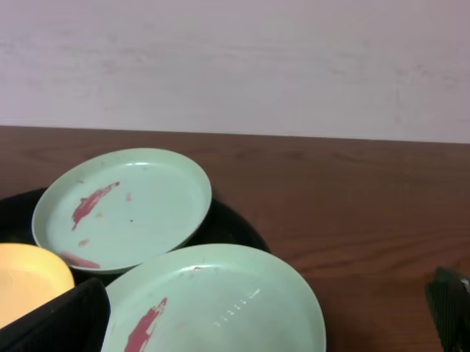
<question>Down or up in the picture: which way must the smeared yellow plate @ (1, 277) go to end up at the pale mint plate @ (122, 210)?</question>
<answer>up</answer>
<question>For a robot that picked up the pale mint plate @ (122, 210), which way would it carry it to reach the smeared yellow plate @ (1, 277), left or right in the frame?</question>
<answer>left</answer>
